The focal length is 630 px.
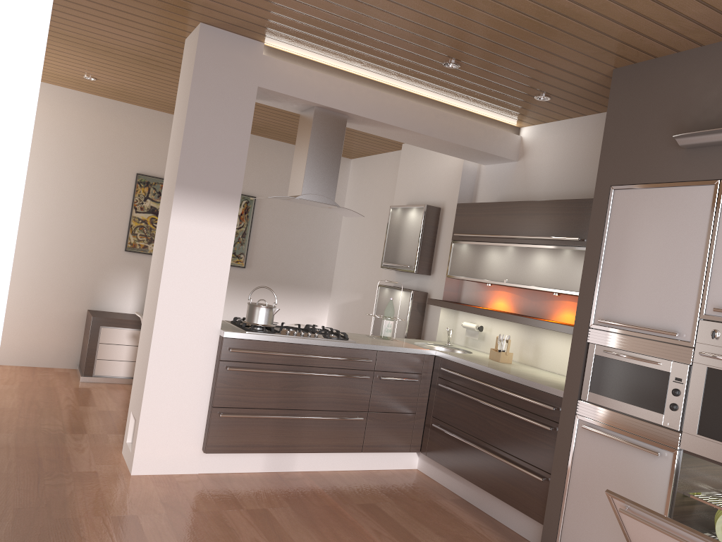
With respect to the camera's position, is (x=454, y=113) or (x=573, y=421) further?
(x=454, y=113)

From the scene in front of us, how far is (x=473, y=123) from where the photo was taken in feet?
15.3

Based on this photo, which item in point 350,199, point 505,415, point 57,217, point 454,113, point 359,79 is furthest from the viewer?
point 350,199

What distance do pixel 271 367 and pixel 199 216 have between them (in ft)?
3.43

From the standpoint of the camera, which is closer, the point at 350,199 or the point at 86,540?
the point at 86,540

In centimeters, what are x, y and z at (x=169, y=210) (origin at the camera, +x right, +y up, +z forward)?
(-115, 36, 374)

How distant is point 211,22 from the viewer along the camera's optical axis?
144 inches

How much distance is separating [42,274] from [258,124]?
100 inches

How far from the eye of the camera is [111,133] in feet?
20.4

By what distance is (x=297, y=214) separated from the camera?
23.7 ft

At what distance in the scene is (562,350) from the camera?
4.25 meters

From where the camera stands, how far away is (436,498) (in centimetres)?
409

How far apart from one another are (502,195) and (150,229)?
3604mm

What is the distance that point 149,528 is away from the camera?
3.04 metres

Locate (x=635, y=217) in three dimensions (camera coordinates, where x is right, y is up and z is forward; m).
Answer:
(1.40, 0.27, 3.18)

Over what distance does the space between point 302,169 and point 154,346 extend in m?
1.48

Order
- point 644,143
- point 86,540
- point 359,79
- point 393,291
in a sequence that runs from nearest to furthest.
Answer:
point 86,540 < point 644,143 < point 359,79 < point 393,291

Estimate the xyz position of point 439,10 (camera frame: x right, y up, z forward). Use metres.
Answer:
(0.38, 1.26, 3.03)

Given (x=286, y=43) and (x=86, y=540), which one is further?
(x=286, y=43)

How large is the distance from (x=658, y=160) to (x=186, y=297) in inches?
107

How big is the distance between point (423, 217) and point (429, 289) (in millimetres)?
634

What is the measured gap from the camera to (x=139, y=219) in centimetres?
639

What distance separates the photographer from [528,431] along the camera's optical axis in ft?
12.0
